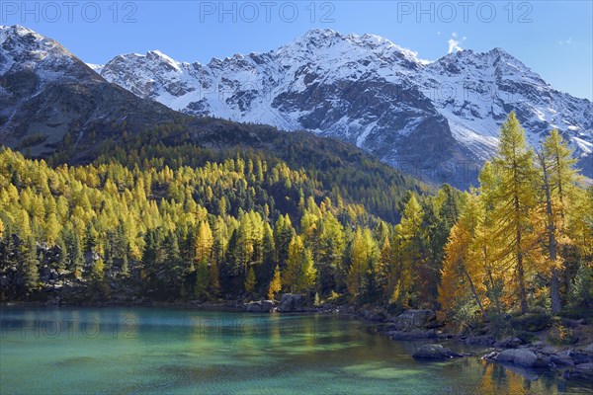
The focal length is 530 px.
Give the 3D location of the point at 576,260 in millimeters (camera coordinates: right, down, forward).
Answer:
(29690, 6650, 56500)

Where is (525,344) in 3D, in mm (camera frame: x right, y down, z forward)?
(21146, 13565, 49281)

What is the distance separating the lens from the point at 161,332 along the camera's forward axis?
7100cm

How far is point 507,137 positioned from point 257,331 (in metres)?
40.6

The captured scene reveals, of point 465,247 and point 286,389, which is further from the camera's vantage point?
point 465,247

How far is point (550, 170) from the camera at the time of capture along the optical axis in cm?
5206

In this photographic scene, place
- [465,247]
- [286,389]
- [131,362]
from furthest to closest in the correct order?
[465,247] > [131,362] > [286,389]

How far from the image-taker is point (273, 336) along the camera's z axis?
67312mm

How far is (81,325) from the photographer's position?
77.8m

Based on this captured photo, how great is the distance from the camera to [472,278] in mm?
60062

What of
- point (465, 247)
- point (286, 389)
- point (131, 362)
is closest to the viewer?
point (286, 389)

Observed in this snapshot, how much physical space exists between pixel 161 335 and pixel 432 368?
3690 centimetres

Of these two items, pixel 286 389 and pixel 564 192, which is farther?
pixel 564 192

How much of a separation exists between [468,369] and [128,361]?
30.3m

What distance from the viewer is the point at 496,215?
53219 mm

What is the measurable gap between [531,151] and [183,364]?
38.4m

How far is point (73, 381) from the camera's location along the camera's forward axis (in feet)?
135

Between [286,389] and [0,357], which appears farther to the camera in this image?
[0,357]

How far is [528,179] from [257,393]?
33.0 m

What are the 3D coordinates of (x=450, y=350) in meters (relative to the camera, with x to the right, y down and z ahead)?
(14.80, 14.70, 51.34)

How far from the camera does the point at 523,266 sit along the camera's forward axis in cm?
5278

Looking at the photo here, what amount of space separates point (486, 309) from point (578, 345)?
1628 centimetres

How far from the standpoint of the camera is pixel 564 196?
53.6 meters
